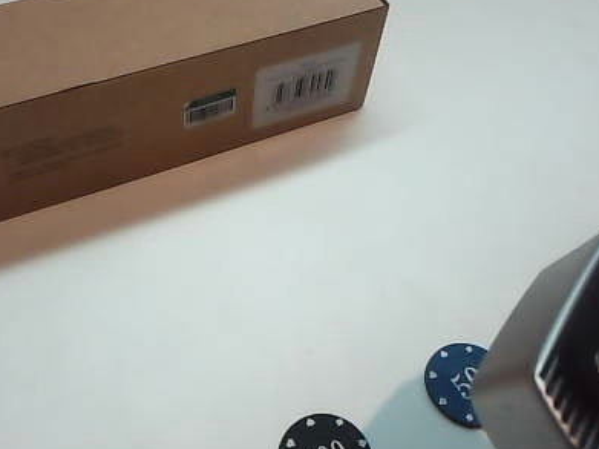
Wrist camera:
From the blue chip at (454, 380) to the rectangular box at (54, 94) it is 210mm.
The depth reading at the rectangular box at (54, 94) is 287mm.
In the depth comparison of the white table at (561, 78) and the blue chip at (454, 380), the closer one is the blue chip.
